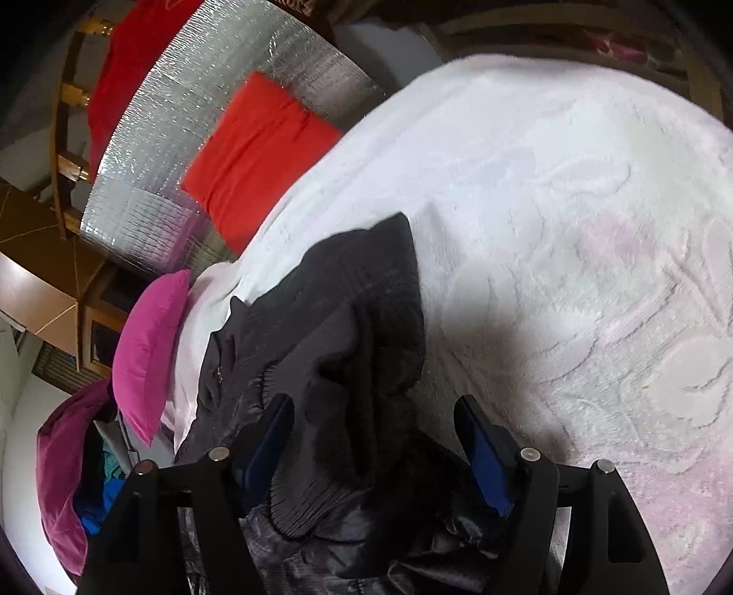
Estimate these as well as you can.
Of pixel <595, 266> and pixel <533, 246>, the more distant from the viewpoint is pixel <533, 246>.
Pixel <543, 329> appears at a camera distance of 12 centimetres.
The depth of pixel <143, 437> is 43 centimetres.
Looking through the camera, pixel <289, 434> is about 10 centimetres away.
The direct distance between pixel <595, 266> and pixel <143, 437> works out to 75 centimetres.
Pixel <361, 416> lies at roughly 11 centimetres from the camera.
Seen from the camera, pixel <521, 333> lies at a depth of 13 centimetres.
